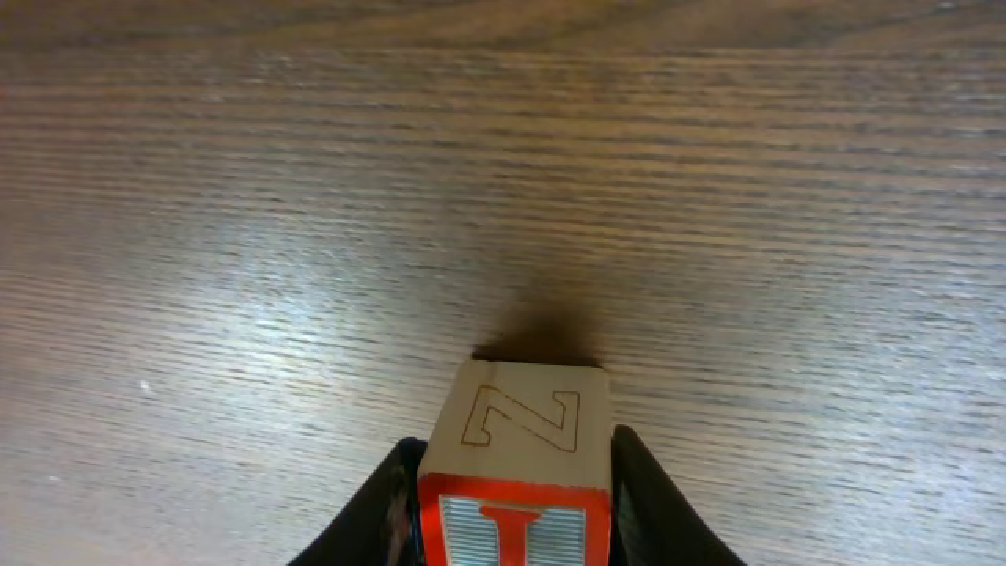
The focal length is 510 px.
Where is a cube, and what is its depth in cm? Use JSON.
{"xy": [514, 466], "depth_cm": 7.7}
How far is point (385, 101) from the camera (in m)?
0.09
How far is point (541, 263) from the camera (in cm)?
9.4
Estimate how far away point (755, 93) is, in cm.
7.5
